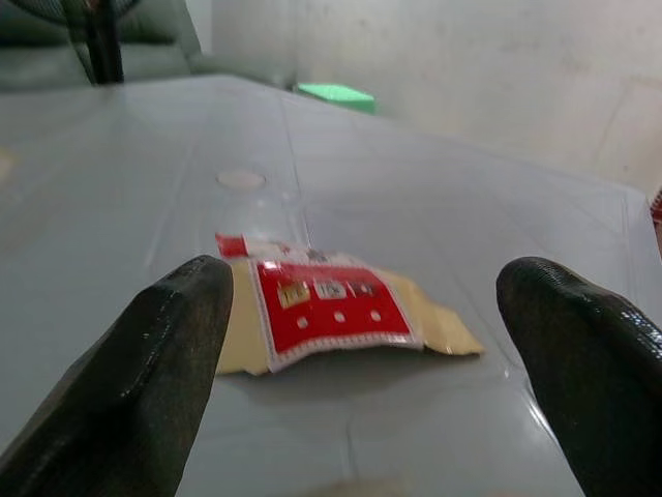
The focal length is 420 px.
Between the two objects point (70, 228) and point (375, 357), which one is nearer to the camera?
point (375, 357)

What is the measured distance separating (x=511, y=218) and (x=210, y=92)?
1.867 ft

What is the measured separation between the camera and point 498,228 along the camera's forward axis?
409 mm

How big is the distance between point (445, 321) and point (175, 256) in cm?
18.3

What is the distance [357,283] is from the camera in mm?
253

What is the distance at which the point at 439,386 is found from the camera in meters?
0.220

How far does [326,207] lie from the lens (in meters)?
0.392

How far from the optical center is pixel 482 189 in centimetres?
49.9

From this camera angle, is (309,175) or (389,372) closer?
(389,372)

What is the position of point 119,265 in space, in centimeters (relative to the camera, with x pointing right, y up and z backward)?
(-13.6, -1.4, -27.1)

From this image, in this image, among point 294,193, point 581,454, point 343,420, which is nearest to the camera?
point 581,454

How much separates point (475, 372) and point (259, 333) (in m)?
0.121

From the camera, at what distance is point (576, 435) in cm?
7.4

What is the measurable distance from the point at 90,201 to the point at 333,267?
213 mm

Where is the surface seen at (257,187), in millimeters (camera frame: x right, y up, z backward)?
(-70, 54, -407)

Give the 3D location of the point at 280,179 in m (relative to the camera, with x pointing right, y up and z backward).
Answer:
(-0.050, 0.066, -0.433)

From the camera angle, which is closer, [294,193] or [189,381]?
[189,381]

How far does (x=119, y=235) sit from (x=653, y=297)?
0.416m

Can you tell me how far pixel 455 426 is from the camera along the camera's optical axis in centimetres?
19.9

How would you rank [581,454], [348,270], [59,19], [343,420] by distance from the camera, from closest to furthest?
[581,454]
[343,420]
[348,270]
[59,19]

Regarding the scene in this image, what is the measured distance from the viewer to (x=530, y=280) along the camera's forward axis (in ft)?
0.296

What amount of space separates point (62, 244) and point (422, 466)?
26.0cm

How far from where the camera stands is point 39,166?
1.256 feet
